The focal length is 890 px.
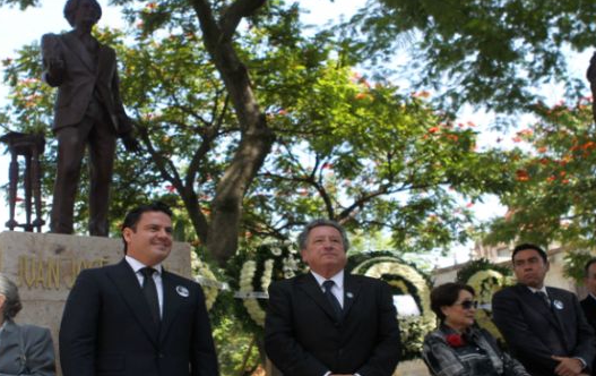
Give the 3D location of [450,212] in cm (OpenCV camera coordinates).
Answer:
(365, 58, 2129)

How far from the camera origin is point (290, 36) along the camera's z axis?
62.2ft

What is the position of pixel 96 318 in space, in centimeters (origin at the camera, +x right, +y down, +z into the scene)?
(-112, 73, 491)

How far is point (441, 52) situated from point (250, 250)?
16.9ft

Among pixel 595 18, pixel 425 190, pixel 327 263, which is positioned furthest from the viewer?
pixel 425 190

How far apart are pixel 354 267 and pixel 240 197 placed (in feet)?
16.2

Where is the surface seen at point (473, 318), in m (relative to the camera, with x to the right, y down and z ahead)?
(1.23, 0.92, 6.23)

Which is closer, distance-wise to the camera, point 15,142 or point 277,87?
point 15,142

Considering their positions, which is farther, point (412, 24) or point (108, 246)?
point (412, 24)

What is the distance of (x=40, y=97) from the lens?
1993 centimetres

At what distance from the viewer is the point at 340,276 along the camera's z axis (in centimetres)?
591

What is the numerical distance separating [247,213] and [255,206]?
34 cm

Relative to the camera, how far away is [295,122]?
66.1 ft

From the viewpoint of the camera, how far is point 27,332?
5.11 m

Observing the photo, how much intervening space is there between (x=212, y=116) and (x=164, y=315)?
52.0ft

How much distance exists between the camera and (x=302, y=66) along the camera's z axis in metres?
19.3

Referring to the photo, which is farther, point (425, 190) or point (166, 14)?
point (425, 190)

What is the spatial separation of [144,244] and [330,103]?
14308mm

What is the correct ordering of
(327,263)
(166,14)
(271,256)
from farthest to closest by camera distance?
(166,14) > (271,256) > (327,263)

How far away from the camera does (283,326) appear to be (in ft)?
18.4

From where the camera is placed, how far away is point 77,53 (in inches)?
311

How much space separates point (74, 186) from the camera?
7686 mm

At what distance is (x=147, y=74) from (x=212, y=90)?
5.52ft
